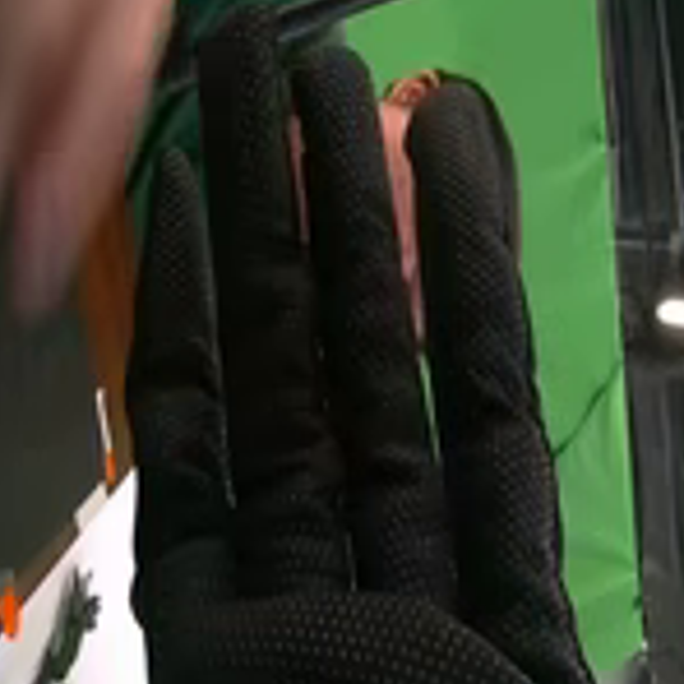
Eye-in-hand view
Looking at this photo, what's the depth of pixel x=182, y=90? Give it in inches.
19 inches
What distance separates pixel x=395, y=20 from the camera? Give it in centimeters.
130 centimeters
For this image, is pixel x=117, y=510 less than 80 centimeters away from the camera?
yes
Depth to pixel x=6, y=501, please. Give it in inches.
9 inches
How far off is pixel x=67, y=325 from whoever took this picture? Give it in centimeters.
31 centimeters
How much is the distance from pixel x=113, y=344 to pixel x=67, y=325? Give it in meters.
0.07 meters
